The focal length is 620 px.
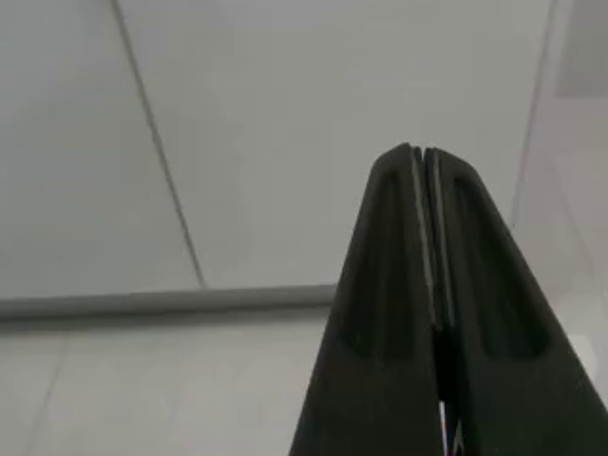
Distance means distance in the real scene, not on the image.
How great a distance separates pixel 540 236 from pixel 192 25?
26.80 inches

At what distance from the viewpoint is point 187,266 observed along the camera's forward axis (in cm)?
81.3

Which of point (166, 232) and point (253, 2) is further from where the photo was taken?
point (166, 232)

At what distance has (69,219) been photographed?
0.754 m

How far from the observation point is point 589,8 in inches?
44.18

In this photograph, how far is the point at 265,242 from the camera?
774mm

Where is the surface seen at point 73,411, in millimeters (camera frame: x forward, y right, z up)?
(847, -288, -230)

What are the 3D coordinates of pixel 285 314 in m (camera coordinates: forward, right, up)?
(0.899, -0.022, -0.120)

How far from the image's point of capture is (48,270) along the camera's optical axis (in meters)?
0.823

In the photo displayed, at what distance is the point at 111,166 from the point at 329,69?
0.263 meters

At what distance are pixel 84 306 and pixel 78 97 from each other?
0.388 metres

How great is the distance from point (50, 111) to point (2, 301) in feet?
1.117

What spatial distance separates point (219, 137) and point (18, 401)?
47.1cm

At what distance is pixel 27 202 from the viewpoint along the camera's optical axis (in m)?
0.735

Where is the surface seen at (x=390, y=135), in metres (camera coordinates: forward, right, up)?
(0.646, 0.092, 0.097)

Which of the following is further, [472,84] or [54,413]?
[54,413]

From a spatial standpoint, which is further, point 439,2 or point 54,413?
point 54,413

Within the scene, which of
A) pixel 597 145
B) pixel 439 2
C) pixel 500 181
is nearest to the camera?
pixel 439 2

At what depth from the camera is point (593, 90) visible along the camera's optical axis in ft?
4.124

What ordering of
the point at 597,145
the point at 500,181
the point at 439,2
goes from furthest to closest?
the point at 597,145 → the point at 500,181 → the point at 439,2

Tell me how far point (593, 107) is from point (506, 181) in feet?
2.209

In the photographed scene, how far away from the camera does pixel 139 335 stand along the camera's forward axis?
0.910 m

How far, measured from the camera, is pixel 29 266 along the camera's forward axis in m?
0.820
